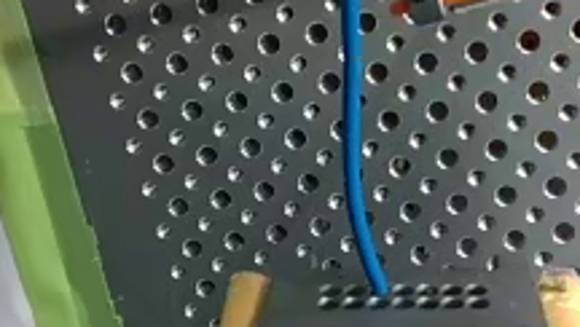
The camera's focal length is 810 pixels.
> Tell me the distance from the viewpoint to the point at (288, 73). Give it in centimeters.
32.8cm
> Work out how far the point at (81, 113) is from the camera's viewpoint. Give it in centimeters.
35.7cm
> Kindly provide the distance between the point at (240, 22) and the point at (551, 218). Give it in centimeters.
14.9cm
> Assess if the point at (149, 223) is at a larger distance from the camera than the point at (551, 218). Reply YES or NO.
YES
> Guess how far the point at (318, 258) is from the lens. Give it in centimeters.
35.1cm
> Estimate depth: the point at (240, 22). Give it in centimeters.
33.0cm
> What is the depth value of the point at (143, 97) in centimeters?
34.7cm
